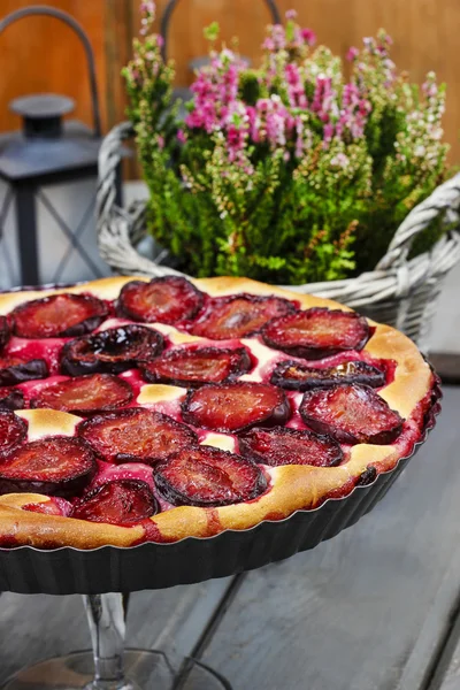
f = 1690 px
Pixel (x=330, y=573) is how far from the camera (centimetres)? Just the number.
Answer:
80.7
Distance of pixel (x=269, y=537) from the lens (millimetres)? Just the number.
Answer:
625
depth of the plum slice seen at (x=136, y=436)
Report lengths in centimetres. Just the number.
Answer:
67.0
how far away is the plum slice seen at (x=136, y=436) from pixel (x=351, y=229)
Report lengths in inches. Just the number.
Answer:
10.1
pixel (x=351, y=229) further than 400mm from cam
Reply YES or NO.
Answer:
YES.
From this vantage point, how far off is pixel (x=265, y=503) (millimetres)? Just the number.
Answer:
630
